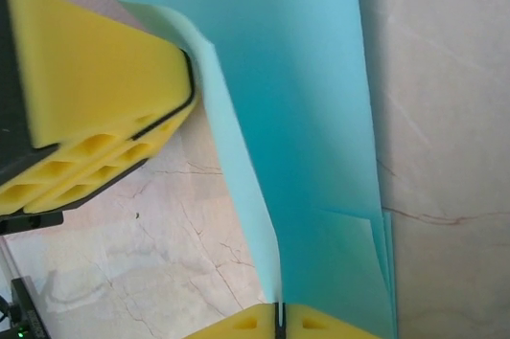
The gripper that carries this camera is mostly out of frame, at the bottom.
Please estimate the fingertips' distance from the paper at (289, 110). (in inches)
The separation between the fingertips and the paper at (289, 110) measures 2.1 in.
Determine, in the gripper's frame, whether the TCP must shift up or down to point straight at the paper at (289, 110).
In the gripper's own frame, pointing straight at the paper at (289, 110) requires the gripper to move up.
